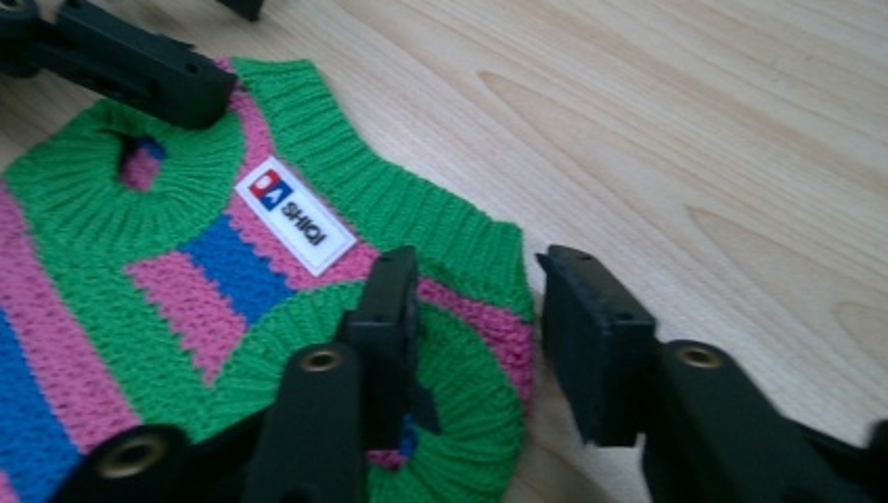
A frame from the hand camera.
the small white label at (304, 225), width
In centimetres, please. Leave out the unit.
1.3

Checking: how far is the garment at (164, 302) from my camera right now in centimetres? Leave out the unit.
10.0

Distance, the garment at (164, 302) to the small white label at (304, 225) in centimetres? Leave out the unit.
3.5

